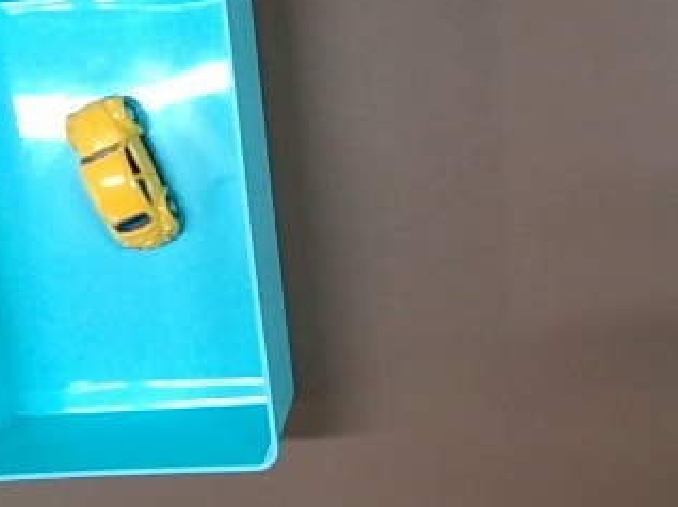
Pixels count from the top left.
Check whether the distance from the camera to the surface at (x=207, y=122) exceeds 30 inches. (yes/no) No.
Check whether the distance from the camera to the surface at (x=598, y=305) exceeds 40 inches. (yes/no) No.
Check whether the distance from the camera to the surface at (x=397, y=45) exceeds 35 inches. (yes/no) No.
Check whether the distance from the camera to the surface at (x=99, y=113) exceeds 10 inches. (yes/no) Yes.
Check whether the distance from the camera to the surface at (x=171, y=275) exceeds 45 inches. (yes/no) No.
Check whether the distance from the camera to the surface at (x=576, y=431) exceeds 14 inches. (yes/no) Yes.
